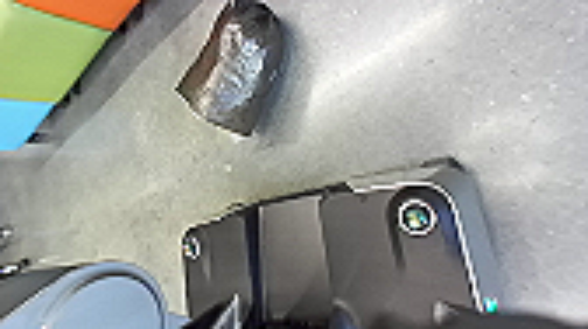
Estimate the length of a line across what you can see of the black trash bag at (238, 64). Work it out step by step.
Physical size ≈ 19.1 cm
Opposite edges: (205, 48), (270, 81)
Size in the image = sqrt((270 - 205)^2 + (81 - 48)^2) = 73 px
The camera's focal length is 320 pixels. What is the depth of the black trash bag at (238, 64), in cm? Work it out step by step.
Depth = focal length * physical size / size in the image = 320 * 19.1 / 73 = 83.7 cm
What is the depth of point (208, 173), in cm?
114.2
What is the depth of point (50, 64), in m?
1.289
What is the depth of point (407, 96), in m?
0.764
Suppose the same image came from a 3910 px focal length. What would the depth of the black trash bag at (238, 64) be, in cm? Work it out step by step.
Depth = focal length * physical size / size in the image = 3910 * 19.1 / 73 = 1023.0 cm
